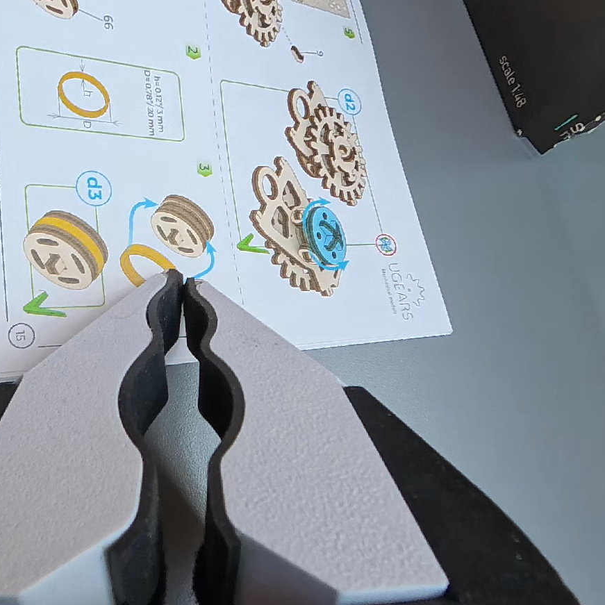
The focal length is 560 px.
How much distance lies between the surface at x=60, y=92 and the surface at x=196, y=23, point to point?
1: 0.056 meters
2: 0.107 meters
3: 0.029 meters
1
Which is nearer to us in this shot, the surface at x=48, y=441 or the surface at x=196, y=23?
1: the surface at x=48, y=441
2: the surface at x=196, y=23
1
Which of these is closer to the viewer: the surface at x=331, y=76 or the surface at x=60, y=92?
1: the surface at x=60, y=92
2: the surface at x=331, y=76
1
In terms of depth, which comes first from the camera: the surface at x=169, y=553 or the surface at x=265, y=603?
1: the surface at x=169, y=553
2: the surface at x=265, y=603
2
distance from camera to the surface at x=171, y=135?
1: 1.196 meters
2: 0.169 meters
3: 0.324 meters
4: 0.622 meters
2
